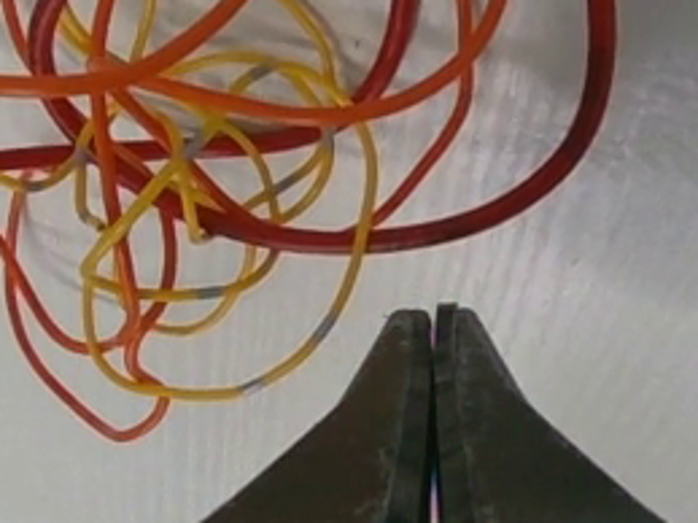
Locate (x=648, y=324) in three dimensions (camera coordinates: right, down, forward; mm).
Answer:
(46, 10, 177)

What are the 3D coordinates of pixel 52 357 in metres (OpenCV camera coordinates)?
(-0.061, 0.020, 0.250)

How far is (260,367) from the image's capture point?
0.733 feet

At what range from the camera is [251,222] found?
17.6 cm

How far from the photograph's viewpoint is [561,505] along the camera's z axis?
0.275 ft

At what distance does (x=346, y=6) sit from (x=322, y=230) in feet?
0.140

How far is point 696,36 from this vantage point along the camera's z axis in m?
0.139

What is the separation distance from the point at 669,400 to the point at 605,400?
1.1cm

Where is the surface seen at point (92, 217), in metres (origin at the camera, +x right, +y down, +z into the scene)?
(-0.045, -0.008, 0.209)

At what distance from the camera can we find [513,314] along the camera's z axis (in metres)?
0.186

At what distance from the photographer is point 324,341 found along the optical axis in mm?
211

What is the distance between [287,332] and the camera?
0.213m

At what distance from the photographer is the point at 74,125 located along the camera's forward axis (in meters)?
0.184

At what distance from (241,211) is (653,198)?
0.201ft

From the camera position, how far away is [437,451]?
0.098 m

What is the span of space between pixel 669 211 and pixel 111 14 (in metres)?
0.085
